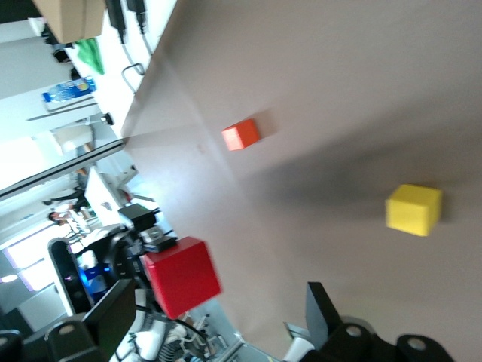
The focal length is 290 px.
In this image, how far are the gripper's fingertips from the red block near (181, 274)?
141 mm, roughly.

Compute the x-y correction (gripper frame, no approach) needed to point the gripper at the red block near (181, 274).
It's 49 mm left and 48 mm down in the gripper's frame.

